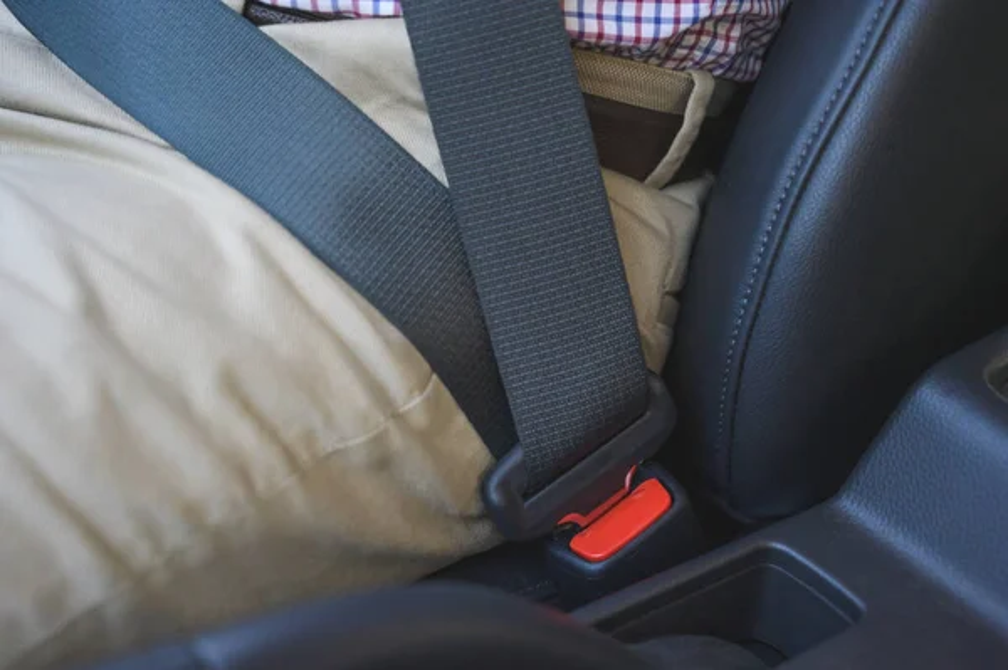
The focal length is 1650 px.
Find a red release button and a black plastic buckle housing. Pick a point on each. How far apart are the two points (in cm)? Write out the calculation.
Red release button: pixel (622, 523), depth ≈ 50.4 cm
Black plastic buckle housing: pixel (577, 477), depth ≈ 48.6 cm
Offset across the image ≈ 2.1 cm
Depth offset = 50.4 − 48.6 = 1.8 cm
Distance = √(offset across the image² + depth offset²) = √(2.1² + 1.8²) = 2.8 cm
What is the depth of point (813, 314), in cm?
48.0
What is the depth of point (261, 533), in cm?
44.9
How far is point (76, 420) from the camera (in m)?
0.43
